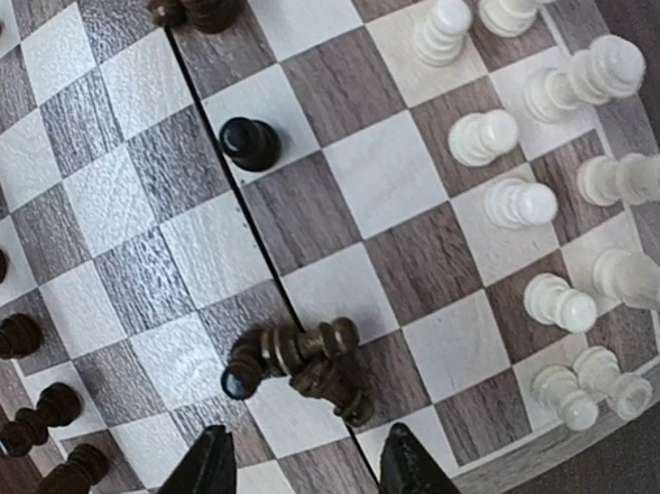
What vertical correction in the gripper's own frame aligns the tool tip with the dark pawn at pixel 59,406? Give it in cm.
Down: 3.7 centimetres.

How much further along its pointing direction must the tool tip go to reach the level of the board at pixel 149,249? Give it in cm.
About 6.1 centimetres.

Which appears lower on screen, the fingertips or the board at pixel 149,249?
The fingertips.

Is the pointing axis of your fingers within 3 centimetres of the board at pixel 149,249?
No.

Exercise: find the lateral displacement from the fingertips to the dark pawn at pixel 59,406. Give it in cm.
Left: 9.2 centimetres.

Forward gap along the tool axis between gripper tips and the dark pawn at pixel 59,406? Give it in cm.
About 3.4 centimetres.

